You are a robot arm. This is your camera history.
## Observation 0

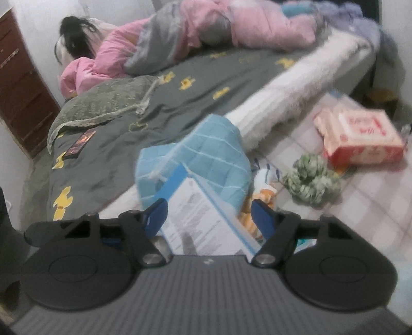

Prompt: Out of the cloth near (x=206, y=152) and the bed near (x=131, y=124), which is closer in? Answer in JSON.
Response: {"answer": "cloth"}

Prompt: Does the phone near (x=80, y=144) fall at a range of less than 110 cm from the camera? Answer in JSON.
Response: {"answer": true}

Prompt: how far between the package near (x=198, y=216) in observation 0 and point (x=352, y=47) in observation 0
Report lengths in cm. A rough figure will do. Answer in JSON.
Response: {"answer_cm": 91}

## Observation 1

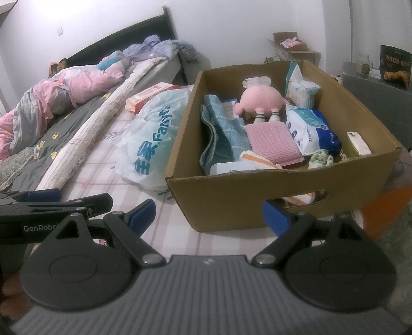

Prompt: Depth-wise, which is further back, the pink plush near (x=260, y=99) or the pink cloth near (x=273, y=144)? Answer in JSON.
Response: {"answer": "pink plush"}

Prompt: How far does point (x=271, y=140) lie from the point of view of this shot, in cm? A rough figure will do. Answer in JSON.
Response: {"answer_cm": 33}

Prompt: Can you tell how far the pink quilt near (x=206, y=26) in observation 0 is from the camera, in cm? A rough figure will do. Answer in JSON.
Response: {"answer_cm": 71}

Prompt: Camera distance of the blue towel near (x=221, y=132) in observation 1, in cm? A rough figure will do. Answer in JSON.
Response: {"answer_cm": 35}

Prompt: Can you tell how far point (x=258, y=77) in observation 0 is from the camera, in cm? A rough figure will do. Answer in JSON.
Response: {"answer_cm": 45}

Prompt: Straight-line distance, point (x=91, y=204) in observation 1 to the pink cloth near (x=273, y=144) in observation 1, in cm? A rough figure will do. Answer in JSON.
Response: {"answer_cm": 28}

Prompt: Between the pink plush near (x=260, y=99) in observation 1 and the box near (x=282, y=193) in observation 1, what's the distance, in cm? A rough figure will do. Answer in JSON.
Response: {"answer_cm": 27}

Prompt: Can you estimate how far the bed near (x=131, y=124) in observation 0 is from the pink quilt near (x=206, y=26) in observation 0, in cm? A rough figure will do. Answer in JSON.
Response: {"answer_cm": 59}

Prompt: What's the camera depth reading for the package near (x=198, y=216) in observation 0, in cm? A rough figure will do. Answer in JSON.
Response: {"answer_cm": 17}

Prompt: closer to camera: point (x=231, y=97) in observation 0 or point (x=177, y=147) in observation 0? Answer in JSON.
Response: {"answer": "point (x=177, y=147) in observation 0"}

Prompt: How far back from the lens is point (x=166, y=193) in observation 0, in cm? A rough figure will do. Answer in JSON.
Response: {"answer_cm": 21}

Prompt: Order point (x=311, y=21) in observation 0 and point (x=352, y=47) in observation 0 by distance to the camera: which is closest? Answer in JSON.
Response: {"answer": "point (x=352, y=47) in observation 0"}

